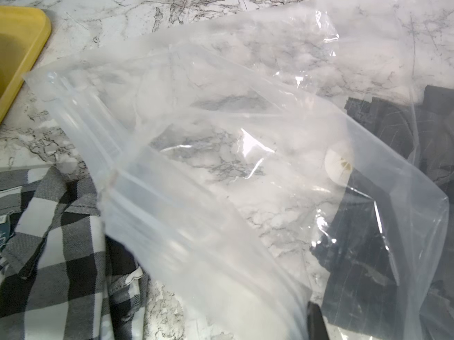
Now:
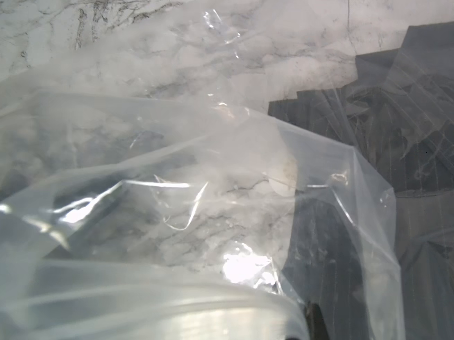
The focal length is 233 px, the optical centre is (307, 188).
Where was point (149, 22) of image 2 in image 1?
[224, 34]
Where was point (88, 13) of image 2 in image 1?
[165, 13]
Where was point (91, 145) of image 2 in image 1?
[161, 140]
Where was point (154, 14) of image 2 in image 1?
[230, 27]
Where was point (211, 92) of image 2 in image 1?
[281, 111]
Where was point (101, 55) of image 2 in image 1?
[175, 56]
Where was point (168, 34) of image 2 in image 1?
[243, 48]
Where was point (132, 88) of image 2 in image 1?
[204, 93]
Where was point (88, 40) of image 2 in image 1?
[162, 38]
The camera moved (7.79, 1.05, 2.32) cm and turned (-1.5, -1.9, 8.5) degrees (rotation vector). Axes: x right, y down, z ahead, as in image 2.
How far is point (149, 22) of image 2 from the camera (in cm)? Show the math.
In image 1: (224, 34)
Lens distortion: small, but non-square pixels can throw off triangulation
Depth by eye ≈ 32.5 cm
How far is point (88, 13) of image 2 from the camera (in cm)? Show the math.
In image 1: (165, 13)
Lens distortion: small, but non-square pixels can throw off triangulation
Depth by eye ≈ 35.1 cm
